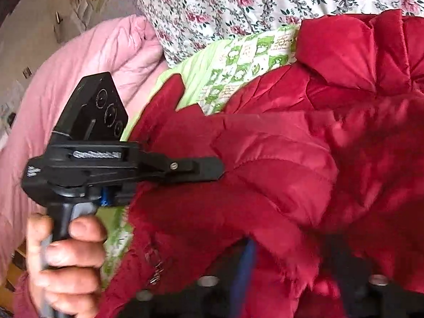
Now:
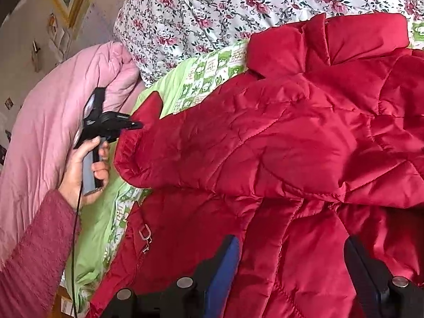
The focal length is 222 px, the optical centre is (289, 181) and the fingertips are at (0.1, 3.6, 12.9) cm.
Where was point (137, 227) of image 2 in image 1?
[144, 248]
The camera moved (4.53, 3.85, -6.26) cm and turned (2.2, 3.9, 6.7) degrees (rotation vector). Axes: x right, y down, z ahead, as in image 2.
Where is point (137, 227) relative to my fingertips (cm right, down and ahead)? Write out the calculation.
Same point in image 1: (144, 248)
Lens distortion: too large to triangulate
Estimated depth ~ 25.2 cm
Right of the camera ~ -21.3 cm
Down from the camera ~ 6.5 cm
Offset = (right, down, depth) - fingertips = (-21.3, 6.5, 25.2) - (0.1, 3.6, 12.9) = (-21.4, 2.9, 12.3) cm
Between the fingers? no
